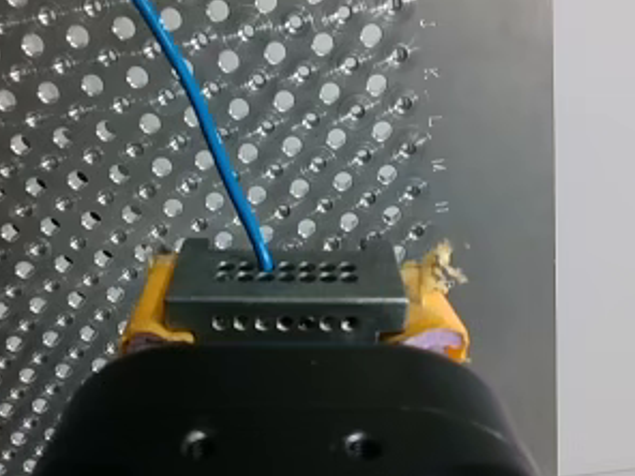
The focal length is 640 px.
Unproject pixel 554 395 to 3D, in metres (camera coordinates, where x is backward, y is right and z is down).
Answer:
(-0.343, 0.123, 0.082)

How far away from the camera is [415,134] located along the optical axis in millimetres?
286

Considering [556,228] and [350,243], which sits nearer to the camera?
[350,243]

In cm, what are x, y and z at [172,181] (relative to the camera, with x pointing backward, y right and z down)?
(-29.3, -6.7, -2.6)

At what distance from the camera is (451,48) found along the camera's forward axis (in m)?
0.27

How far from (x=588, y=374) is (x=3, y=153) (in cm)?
33.0

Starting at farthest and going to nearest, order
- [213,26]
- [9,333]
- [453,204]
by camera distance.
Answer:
1. [9,333]
2. [453,204]
3. [213,26]

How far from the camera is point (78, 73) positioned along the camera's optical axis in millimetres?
273

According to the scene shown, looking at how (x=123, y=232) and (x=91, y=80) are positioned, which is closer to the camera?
(x=91, y=80)

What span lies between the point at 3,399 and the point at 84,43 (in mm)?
200

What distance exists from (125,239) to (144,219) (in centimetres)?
1.5

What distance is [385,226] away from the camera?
304 mm

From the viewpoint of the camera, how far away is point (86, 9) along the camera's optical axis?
0.862ft

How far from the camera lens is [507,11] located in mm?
265

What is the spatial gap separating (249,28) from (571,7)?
143 mm

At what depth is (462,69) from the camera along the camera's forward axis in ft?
0.90

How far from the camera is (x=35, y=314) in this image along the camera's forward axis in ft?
1.05
